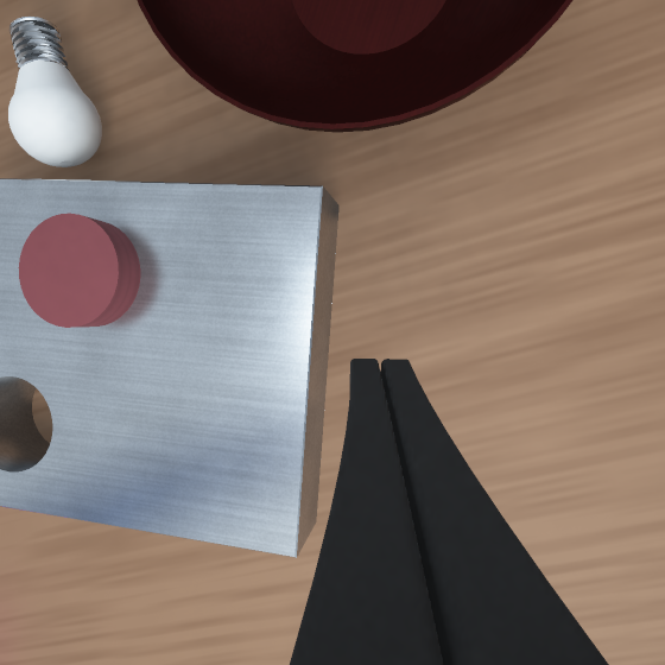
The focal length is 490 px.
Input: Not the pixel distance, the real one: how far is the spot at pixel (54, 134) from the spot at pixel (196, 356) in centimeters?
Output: 9.4
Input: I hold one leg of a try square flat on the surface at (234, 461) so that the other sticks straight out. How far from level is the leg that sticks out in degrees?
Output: 90
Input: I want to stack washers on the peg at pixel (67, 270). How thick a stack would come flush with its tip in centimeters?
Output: 1.2
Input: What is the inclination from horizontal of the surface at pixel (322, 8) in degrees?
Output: 0
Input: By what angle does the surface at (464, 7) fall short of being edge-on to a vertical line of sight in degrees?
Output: 58
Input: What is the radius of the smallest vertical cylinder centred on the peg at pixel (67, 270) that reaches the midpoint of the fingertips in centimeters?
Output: 10.5
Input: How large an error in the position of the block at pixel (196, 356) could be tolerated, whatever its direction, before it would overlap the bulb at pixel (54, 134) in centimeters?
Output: 0.8
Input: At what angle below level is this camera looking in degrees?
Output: 79
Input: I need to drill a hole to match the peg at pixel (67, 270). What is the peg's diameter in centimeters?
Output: 3.6
